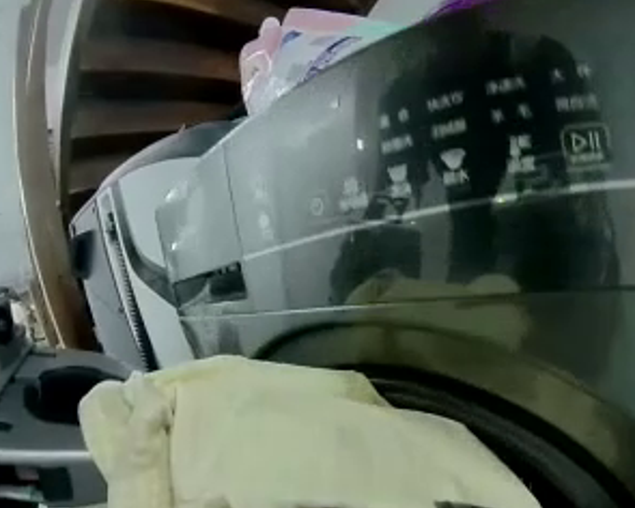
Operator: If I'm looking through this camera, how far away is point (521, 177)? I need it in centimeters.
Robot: 11.6 cm
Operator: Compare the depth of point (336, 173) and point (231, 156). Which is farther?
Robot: Point (231, 156)
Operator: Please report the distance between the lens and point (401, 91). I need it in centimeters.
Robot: 15.0 cm
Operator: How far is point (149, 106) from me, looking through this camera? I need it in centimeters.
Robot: 152.8 cm
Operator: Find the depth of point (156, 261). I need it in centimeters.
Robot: 67.0 cm
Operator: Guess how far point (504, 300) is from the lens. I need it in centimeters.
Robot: 12.4 cm
